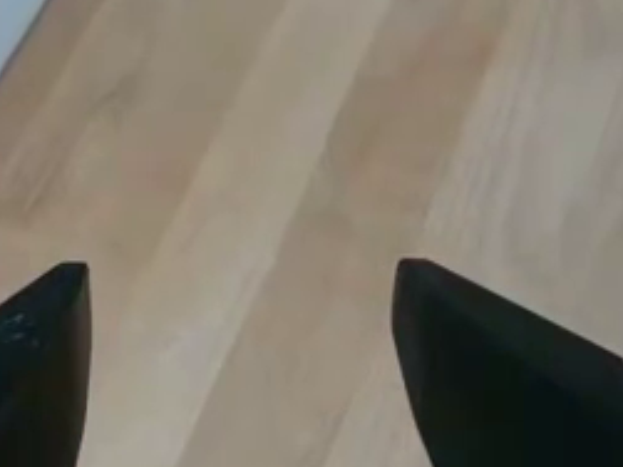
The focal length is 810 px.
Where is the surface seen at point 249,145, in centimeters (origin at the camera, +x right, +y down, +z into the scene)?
(-2.7, -3.7, 33.3)

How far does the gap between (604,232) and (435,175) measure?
2.33 inches

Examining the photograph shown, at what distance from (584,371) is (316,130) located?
0.257 metres

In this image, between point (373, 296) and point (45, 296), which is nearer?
point (45, 296)

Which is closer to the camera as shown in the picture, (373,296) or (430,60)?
(373,296)

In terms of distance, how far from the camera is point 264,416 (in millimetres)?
286

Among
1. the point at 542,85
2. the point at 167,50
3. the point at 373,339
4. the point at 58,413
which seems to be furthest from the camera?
the point at 167,50

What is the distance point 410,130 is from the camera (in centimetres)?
32.0

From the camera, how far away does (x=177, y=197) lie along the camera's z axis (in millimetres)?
331

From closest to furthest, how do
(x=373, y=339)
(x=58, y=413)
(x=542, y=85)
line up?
(x=58, y=413) → (x=373, y=339) → (x=542, y=85)

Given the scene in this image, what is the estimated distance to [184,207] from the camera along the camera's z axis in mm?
327

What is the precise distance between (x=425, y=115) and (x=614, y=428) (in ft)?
0.853

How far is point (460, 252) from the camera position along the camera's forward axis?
0.972 ft

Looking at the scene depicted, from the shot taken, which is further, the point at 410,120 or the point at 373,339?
the point at 410,120

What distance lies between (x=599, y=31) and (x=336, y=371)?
0.534 feet

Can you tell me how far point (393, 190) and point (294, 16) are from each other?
0.099 m

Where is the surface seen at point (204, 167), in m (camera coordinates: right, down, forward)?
(-0.045, -0.028, 0.333)

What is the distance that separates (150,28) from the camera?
372 mm

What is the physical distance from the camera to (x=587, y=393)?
7.5cm

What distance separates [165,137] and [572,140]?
16.0cm

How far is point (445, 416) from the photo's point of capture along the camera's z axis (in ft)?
0.317

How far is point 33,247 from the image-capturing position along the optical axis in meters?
0.335

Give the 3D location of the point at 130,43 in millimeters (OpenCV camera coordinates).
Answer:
(-87, -91, 372)
